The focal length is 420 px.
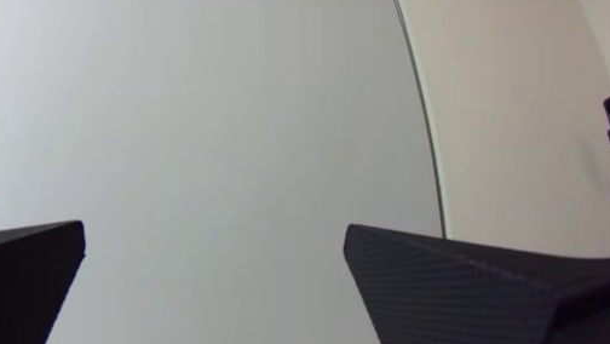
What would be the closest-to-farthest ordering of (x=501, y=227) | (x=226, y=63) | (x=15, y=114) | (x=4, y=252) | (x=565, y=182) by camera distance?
(x=4, y=252), (x=15, y=114), (x=226, y=63), (x=501, y=227), (x=565, y=182)

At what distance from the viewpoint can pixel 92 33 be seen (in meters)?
0.647

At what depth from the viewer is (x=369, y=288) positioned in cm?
10.2

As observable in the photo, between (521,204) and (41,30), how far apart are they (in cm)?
105.4

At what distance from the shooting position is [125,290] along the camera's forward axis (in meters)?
0.573

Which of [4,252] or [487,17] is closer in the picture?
[4,252]

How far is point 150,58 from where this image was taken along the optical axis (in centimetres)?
67.2

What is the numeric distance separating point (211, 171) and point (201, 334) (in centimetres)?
26.3

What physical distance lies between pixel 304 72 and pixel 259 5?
164mm

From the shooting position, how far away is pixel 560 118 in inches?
38.49

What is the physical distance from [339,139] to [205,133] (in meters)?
0.239

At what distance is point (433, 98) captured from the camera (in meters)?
0.837

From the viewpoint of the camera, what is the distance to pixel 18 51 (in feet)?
1.941

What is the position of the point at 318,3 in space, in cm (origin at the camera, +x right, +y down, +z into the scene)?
(3.8, -34.6, 81.6)

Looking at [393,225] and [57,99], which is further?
[393,225]

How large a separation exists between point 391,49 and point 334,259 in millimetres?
447

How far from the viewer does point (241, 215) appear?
2.165ft

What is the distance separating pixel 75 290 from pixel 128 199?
169 millimetres

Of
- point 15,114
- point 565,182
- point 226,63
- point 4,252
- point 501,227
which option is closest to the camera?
point 4,252

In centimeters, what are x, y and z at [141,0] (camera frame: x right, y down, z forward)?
(-30.2, -32.4, 69.3)

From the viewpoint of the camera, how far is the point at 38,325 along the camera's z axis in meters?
0.072

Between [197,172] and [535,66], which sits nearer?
[197,172]

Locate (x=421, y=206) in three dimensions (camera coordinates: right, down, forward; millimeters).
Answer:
(224, 68, 773)
